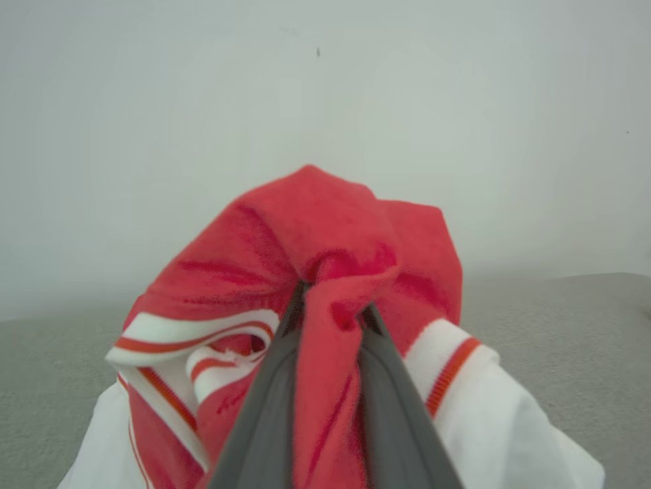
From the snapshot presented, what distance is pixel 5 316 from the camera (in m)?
0.459

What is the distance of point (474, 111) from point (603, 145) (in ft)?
0.962

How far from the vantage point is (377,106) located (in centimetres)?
45.0

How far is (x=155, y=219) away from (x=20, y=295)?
23.0cm

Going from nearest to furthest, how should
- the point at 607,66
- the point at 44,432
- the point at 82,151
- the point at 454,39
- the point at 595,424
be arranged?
the point at 44,432 < the point at 595,424 < the point at 82,151 < the point at 454,39 < the point at 607,66

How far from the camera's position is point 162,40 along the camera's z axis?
35.4 cm

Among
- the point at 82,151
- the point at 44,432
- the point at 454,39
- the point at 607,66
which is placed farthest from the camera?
the point at 607,66

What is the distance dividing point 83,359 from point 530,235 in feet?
2.391

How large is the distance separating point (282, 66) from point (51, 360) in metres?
0.385

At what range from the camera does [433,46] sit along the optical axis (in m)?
0.430

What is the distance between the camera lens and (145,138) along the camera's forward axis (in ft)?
1.301

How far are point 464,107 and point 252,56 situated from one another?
0.985ft

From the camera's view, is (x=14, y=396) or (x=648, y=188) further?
(x=648, y=188)

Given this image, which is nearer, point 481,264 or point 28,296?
point 28,296

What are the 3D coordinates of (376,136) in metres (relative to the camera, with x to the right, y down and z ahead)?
(0.070, -0.149, 0.469)

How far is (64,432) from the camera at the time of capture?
0.225m

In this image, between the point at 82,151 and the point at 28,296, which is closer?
the point at 82,151

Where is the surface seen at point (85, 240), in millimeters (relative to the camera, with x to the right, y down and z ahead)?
(-322, -5, 437)

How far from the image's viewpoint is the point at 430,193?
541 mm

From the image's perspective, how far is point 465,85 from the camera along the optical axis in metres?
0.466

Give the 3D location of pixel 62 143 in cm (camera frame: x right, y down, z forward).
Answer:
(-30.4, -11.7, 37.6)

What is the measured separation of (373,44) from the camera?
41.1cm

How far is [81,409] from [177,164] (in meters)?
0.289
